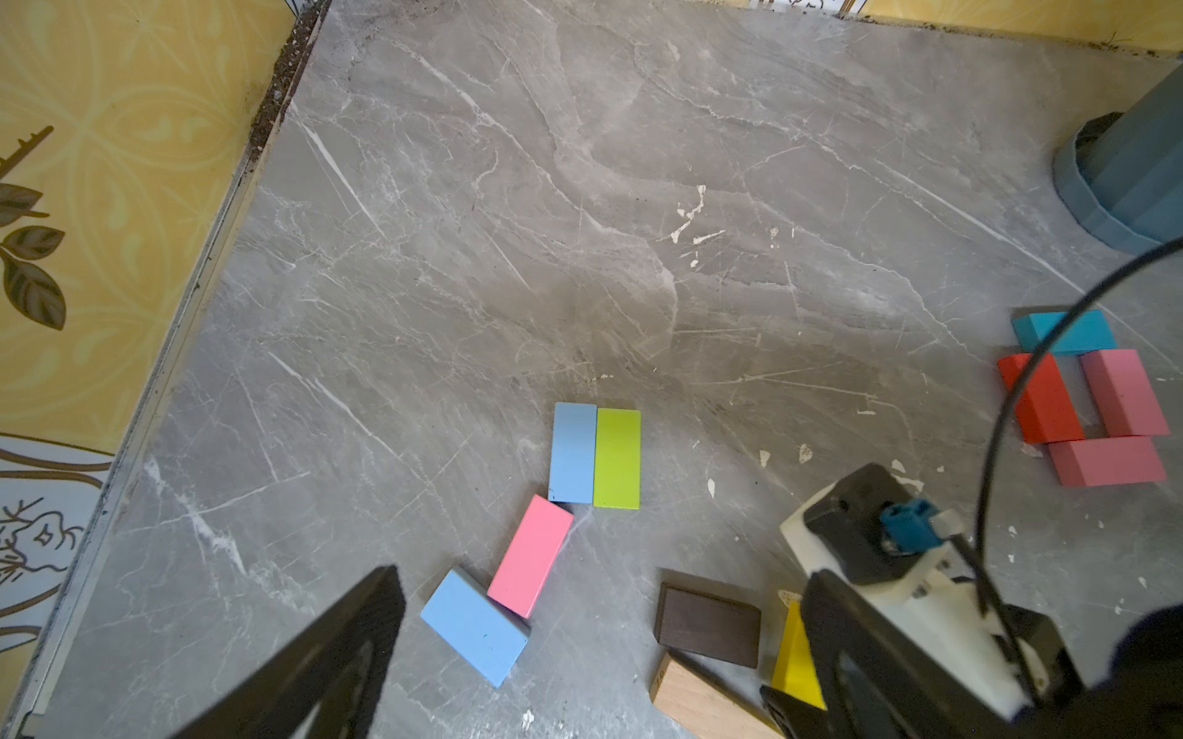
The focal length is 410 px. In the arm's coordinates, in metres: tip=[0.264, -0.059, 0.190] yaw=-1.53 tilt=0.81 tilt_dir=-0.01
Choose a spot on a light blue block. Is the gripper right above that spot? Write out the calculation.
Light blue block: pixel (474, 624)
Spot straight below the gripper: (580, 541)
Gap right in the image ≈ -0.063 m
Gap up in the image ≈ -0.040 m
Image right, in the arm's axes = (cos(yaw), sin(yaw)) = (cos(-1.53), sin(-1.53)) = (0.041, -0.999)
Image up, in the arm's axes = (-sin(yaw), cos(yaw)) = (0.999, 0.041)
Move = gap right * image right + gap up * image up = -0.063 * (0.041, -0.999) + (-0.040) * (0.999, 0.041) = (-0.043, 0.061) m
New position = tip + move = (0.264, -0.059) + (-0.043, 0.061) = (0.221, 0.002) m
Length of the move = sqrt((-0.043)^2 + 0.061^2) = 0.075 m
Lined up (within 0.02 m)? 0.075 >= 0.02, so no
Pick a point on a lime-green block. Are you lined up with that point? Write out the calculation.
Lime-green block: pixel (618, 424)
Spot straight below the gripper: (580, 541)
Gap right in the image ≈ 0.025 m
Gap up in the image ≈ 0.069 m
Image right, in the arm's axes = (cos(yaw), sin(yaw)) = (cos(-1.53), sin(-1.53)) = (0.041, -0.999)
Image up, in the arm's axes = (-sin(yaw), cos(yaw)) = (0.999, 0.041)
Move = gap right * image right + gap up * image up = 0.025 * (0.041, -0.999) + 0.069 * (0.999, 0.041) = (0.070, -0.022) m
New position = tip + move = (0.264, -0.059) + (0.070, -0.022) = (0.334, -0.081) m
Length of the move = sqrt(0.070^2 + (-0.022)^2) = 0.073 m
Lined up (within 0.02 m)? 0.073 >= 0.02, so no
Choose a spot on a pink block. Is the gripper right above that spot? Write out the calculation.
Pink block: pixel (536, 545)
Spot straight below the gripper: (580, 541)
Gap right in the image ≈ -0.028 m
Gap up in the image ≈ -0.001 m
Image right, in the arm's axes = (cos(yaw), sin(yaw)) = (cos(-1.53), sin(-1.53)) = (0.041, -0.999)
Image up, in the arm's axes = (-sin(yaw), cos(yaw)) = (0.999, 0.041)
Move = gap right * image right + gap up * image up = -0.028 * (0.041, -0.999) + (-0.001) * (0.999, 0.041) = (-0.002, 0.028) m
New position = tip + move = (0.264, -0.059) + (-0.002, 0.028) = (0.262, -0.031) m
Length of the move = sqrt((-0.002)^2 + 0.028^2) = 0.028 m
Lined up (within 0.02 m)? 0.028 >= 0.02, so no
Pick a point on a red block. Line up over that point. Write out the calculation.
Red block: pixel (1045, 411)
Spot straight below the gripper: (580, 541)
Gap right in the image ≈ 0.331 m
Gap up in the image ≈ 0.078 m
Image right, in the arm's axes = (cos(yaw), sin(yaw)) = (cos(-1.53), sin(-1.53)) = (0.041, -0.999)
Image up, in the arm's axes = (-sin(yaw), cos(yaw)) = (0.999, 0.041)
Move = gap right * image right + gap up * image up = 0.331 * (0.041, -0.999) + 0.078 * (0.999, 0.041) = (0.091, -0.327) m
New position = tip + move = (0.264, -0.059) + (0.091, -0.327) = (0.355, -0.386) m
Length of the move = sqrt(0.091^2 + (-0.327)^2) = 0.339 m
Lined up before moving (within 0.02 m)? 0.339 >= 0.02, so no
